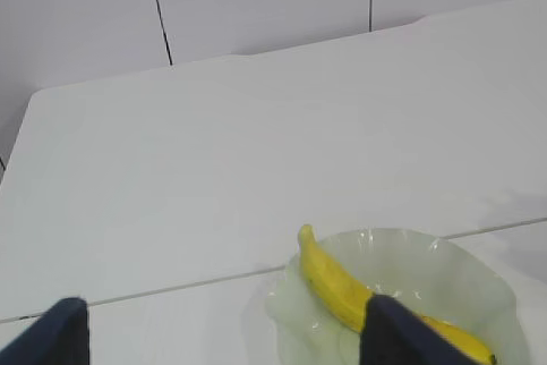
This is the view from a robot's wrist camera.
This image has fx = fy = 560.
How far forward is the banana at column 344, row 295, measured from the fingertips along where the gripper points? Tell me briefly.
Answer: Roughly 370 mm.
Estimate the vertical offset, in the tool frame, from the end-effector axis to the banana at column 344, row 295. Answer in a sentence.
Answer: Move the gripper 219 mm down.
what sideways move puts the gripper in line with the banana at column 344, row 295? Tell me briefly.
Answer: 123 mm to the right.
